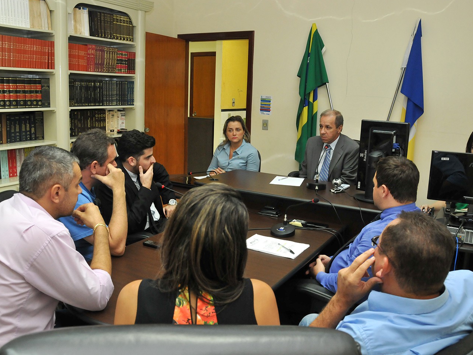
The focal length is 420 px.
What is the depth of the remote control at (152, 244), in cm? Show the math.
Opposite edges: (143, 242), (160, 246)
True size parallel to the image plane ≈ 8.7 cm
Size in pixels = sqrt((160 - 143)^2 + (246 - 242)^2) = 17 px
Depth = focal length * true size / size in pixels = 420 * 8.7 / 17 = 214.9 cm
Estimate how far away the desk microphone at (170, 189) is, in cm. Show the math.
Opposite edges: (155, 182), (182, 195)
True size parallel to the image plane ≈ 19.8 cm
Size in pixels = sqrt((182 - 155)^2 + (195 - 182)^2) = 30 px
Depth = focal length * true size / size in pixels = 420 * 19.8 / 30 = 277.2 cm
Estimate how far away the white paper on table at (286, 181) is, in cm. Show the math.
Opposite edges: (272, 180), (302, 182)
True size parallel to the image plane ≈ 22.2 cm
Size in pixels = sqrt((302 - 272)^2 + (182 - 180)^2) = 30 px
Depth = focal length * true size / size in pixels = 420 * 22.2 / 30 = 310.8 cm
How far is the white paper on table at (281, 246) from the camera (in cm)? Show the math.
Opposite edges: (246, 241), (302, 252)
True size parallel to the image plane ≈ 28.6 cm
Size in pixels = sqrt((302 - 246)^2 + (252 - 241)^2) = 57 px
Depth = focal length * true size / size in pixels = 420 * 28.6 / 57 = 210.7 cm
